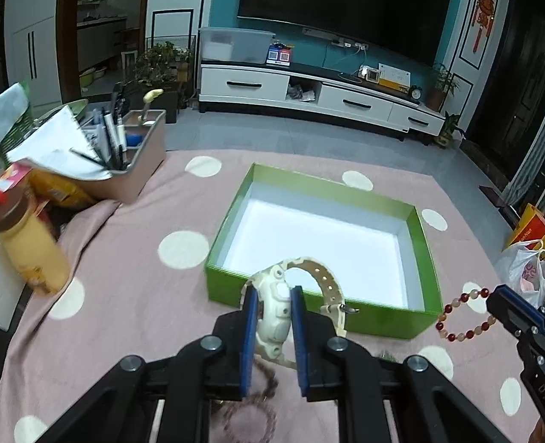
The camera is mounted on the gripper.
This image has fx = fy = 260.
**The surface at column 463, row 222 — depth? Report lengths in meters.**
Approximately 0.51 metres.

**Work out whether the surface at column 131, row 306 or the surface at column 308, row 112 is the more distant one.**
The surface at column 308, row 112.

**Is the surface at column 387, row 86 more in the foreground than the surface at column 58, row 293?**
No.

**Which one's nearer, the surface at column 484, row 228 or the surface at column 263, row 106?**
The surface at column 484, row 228.

